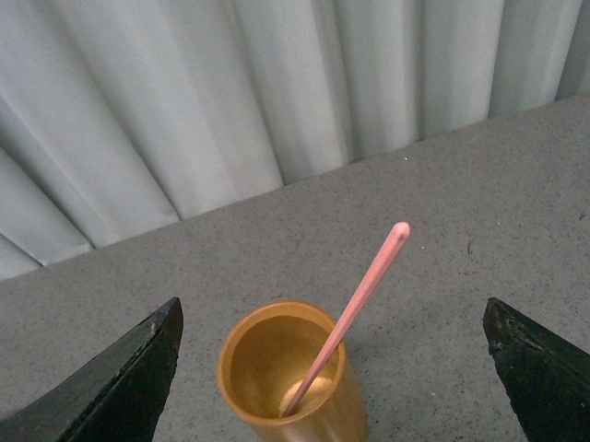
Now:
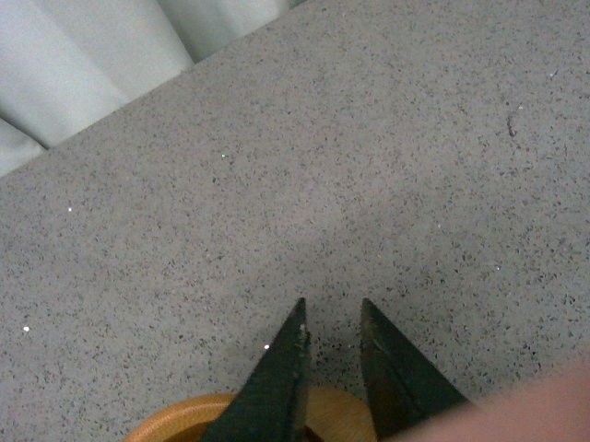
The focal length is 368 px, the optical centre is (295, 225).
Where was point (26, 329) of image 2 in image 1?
hidden
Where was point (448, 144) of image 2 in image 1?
[430, 252]
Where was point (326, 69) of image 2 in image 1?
[365, 201]
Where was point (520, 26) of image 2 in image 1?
[484, 194]
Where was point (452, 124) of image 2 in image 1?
[435, 242]
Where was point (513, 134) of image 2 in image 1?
[470, 252]
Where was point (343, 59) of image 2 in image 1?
[376, 197]
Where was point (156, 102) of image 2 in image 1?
[256, 203]
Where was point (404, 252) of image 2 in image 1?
[393, 308]
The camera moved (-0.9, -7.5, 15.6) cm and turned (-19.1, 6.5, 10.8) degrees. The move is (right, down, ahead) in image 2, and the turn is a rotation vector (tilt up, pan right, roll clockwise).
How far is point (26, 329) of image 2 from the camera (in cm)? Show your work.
Match in image 1: hidden, so can't triangulate
Estimated depth: about 27.3 cm
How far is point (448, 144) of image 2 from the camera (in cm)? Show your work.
Match in image 1: (430, 252)
Lens distortion: small
Corrected for the turn = (430, 252) rotated by (19.1, -6.5, -10.8) degrees = (380, 106)
Parallax in x = 380 - 448 = -68 px
Pixels from centre = 380 - 295 = 85 px
Depth = (focal length * move right - pixels from centre * move ahead) / parallax = (368 * (-0.9) - 85 * 15.6) / (-68) = (-331.2 - 1326) / (-68) = -1657.2 / (-68) = 24.4 cm
